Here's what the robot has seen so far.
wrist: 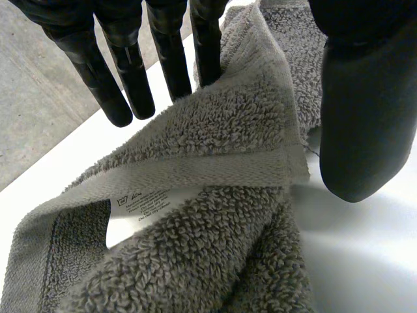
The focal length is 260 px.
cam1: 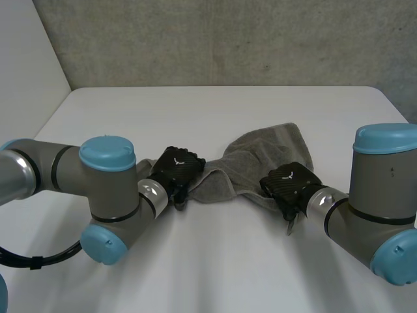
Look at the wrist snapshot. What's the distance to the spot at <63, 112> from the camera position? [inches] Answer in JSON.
{"result_in": 21.9}

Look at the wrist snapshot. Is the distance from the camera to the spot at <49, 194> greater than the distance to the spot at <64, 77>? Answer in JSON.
{"result": false}

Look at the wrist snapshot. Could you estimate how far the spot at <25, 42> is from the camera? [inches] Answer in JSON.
{"result_in": 19.6}

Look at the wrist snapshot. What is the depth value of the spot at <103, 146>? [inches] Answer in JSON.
{"result_in": 17.8}

